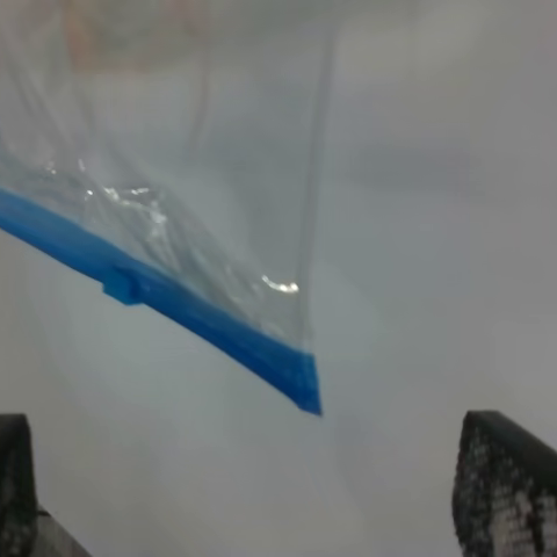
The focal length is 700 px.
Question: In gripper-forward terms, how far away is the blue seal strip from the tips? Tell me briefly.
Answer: About 109 mm along the axis.

